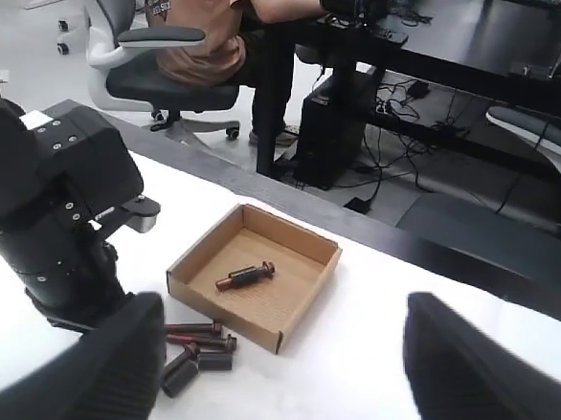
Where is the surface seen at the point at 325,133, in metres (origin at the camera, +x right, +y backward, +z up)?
(0.169, -1.770, 0.291)

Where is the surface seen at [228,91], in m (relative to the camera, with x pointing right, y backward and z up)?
(-0.184, -1.651, 0.419)

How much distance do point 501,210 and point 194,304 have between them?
1683mm

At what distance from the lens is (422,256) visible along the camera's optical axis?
0.65 m

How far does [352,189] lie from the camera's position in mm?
1926

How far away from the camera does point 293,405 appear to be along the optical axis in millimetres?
468

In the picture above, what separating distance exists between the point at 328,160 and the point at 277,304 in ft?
4.34

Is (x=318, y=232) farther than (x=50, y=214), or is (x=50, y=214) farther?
(x=318, y=232)

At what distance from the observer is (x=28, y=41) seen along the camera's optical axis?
2.72m

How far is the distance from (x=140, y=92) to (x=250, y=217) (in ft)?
3.68

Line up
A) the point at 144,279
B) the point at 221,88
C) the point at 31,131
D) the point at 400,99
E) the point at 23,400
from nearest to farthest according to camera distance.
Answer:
the point at 23,400, the point at 31,131, the point at 144,279, the point at 221,88, the point at 400,99

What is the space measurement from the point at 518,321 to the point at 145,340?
575 millimetres

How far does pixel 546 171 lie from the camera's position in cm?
202.0

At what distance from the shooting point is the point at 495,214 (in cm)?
122.7

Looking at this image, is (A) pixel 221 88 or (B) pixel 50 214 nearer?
(B) pixel 50 214

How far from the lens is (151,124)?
1857mm

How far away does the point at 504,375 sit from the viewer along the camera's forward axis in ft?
0.26

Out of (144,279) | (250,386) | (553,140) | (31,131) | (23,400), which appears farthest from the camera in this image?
(553,140)

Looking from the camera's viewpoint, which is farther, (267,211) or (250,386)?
(267,211)

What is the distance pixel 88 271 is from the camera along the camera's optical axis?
377 millimetres

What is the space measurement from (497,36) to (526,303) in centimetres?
110.2

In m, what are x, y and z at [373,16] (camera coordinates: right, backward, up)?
(0.263, -1.310, 0.544)

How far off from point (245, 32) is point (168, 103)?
384 millimetres
